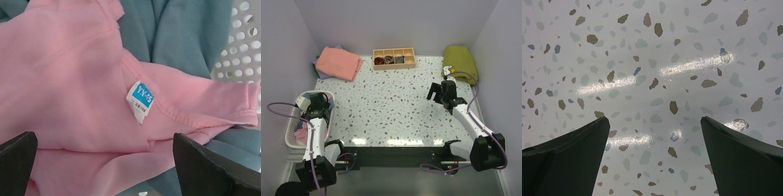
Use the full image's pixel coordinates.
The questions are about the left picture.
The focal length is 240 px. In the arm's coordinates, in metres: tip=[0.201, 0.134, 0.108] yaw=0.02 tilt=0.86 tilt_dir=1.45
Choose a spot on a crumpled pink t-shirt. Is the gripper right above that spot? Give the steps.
Crumpled pink t-shirt: pixel (41, 85)
Where the gripper would land: (99, 132)
Gap right in the picture: about -0.039 m
Gap up in the picture: about 0.033 m
Picture right, in the arm's axes = (cos(yaw), sin(yaw)) = (cos(0.02), sin(0.02)) = (1.000, 0.020)
Picture up, in the arm's axes = (-sin(yaw), cos(yaw)) = (-0.020, 1.000)
Move = gap right * picture right + gap up * picture up = -0.039 * (1.000, 0.020) + 0.033 * (-0.020, 1.000) = (-0.040, 0.032) m
Target = tip + move = (0.201, 0.134) + (-0.040, 0.032) = (0.161, 0.166) m
Distance to move = sqrt((-0.040)^2 + 0.032^2) = 0.051 m
Lined up (within 0.02 m)? 0.051 >= 0.02, so no
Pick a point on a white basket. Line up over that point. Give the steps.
White basket: pixel (260, 43)
Where the gripper would land: (99, 132)
Gap right in the picture: about 0.139 m
Gap up in the picture: about 0.073 m
Picture right, in the arm's axes = (cos(yaw), sin(yaw)) = (cos(0.02), sin(0.02)) = (1.000, 0.020)
Picture up, in the arm's axes = (-sin(yaw), cos(yaw)) = (-0.020, 1.000)
Move = gap right * picture right + gap up * picture up = 0.139 * (1.000, 0.020) + 0.073 * (-0.020, 1.000) = (0.138, 0.076) m
Target = tip + move = (0.201, 0.134) + (0.138, 0.076) = (0.339, 0.210) m
Distance to move = sqrt(0.138^2 + 0.076^2) = 0.158 m
Lined up before moving (within 0.02 m)? 0.158 >= 0.02, so no
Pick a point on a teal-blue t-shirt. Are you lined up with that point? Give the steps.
Teal-blue t-shirt: pixel (185, 12)
Where the gripper would land: (99, 132)
Gap right in the picture: about 0.083 m
Gap up in the picture: about 0.104 m
Picture right, in the arm's axes = (cos(yaw), sin(yaw)) = (cos(0.02), sin(0.02)) = (1.000, 0.020)
Picture up, in the arm's axes = (-sin(yaw), cos(yaw)) = (-0.020, 1.000)
Move = gap right * picture right + gap up * picture up = 0.083 * (1.000, 0.020) + 0.104 * (-0.020, 1.000) = (0.081, 0.106) m
Target = tip + move = (0.201, 0.134) + (0.081, 0.106) = (0.282, 0.240) m
Distance to move = sqrt(0.081^2 + 0.106^2) = 0.133 m
Lined up (within 0.02 m)? 0.133 >= 0.02, so no
